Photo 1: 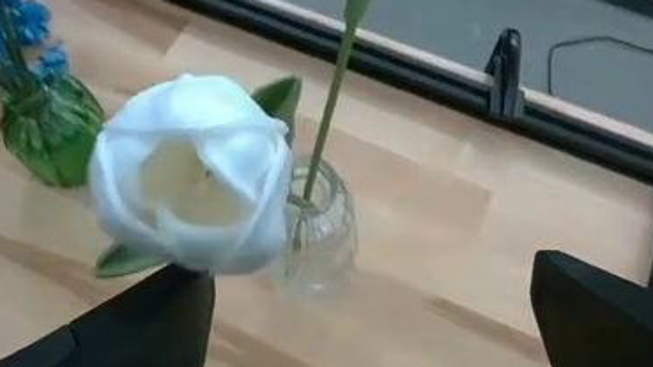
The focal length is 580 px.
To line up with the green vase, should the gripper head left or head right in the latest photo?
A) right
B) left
B
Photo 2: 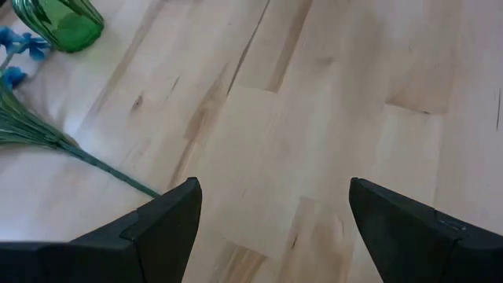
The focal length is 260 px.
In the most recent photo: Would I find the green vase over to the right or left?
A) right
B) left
B
